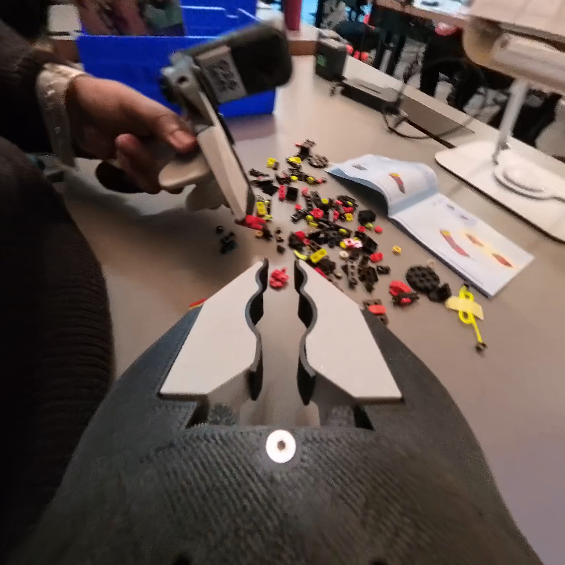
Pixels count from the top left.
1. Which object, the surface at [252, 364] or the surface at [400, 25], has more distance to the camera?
The surface at [400, 25]
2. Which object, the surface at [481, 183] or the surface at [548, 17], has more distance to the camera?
The surface at [481, 183]
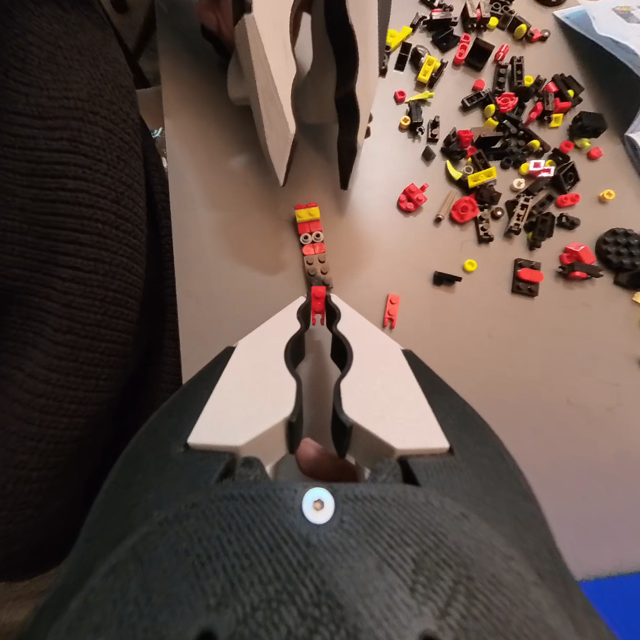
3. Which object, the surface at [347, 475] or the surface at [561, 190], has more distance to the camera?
The surface at [561, 190]
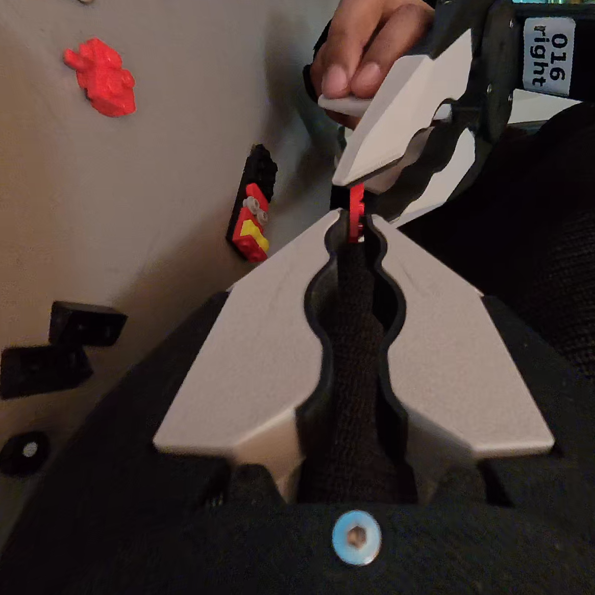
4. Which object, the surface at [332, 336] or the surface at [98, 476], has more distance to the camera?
The surface at [332, 336]
